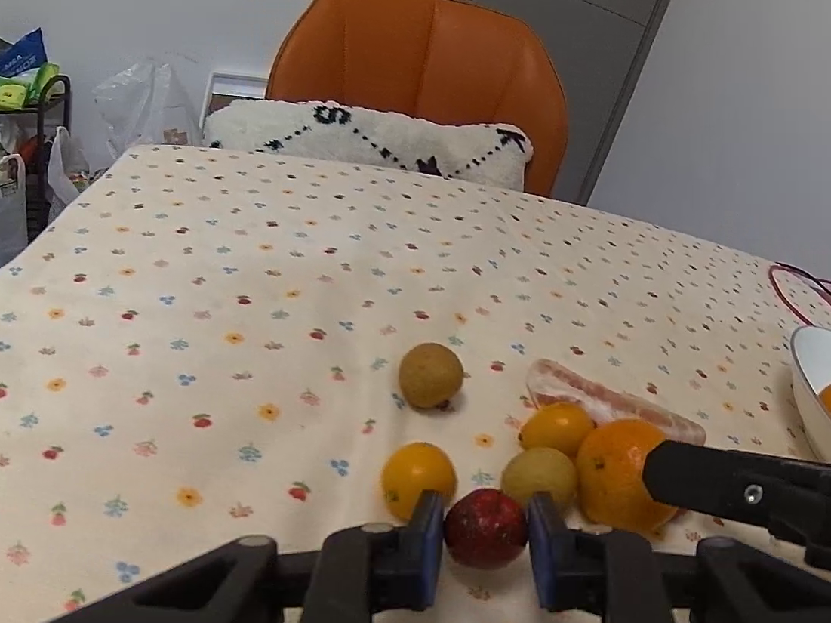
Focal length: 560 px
Q: How wide does the red fruit at [485, 526] measure (centimetres)?
A: The real width of the red fruit at [485, 526] is roughly 2.1cm.
Q: In this picture, how far from the camera is the small orange at [418, 468] (centimetres)?
A: The distance from the camera to the small orange at [418, 468] comes out to 17.7cm.
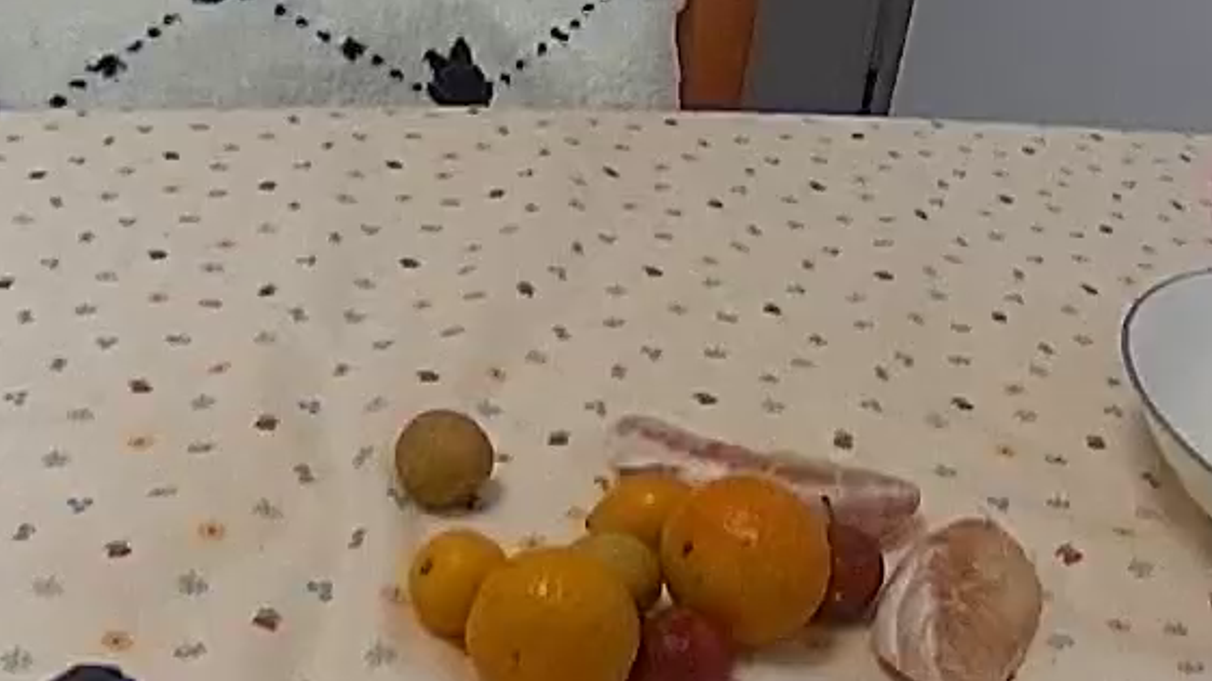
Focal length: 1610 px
Q: How wide does the orange at [748, 548] measure (centimetres)?
A: The real width of the orange at [748, 548] is roughly 4.2cm.
Q: In this picture, how far from the camera is the brownish round fruit at [688, 653] (centimetres)?
A: The distance from the camera to the brownish round fruit at [688, 653] comes out to 36.9cm.
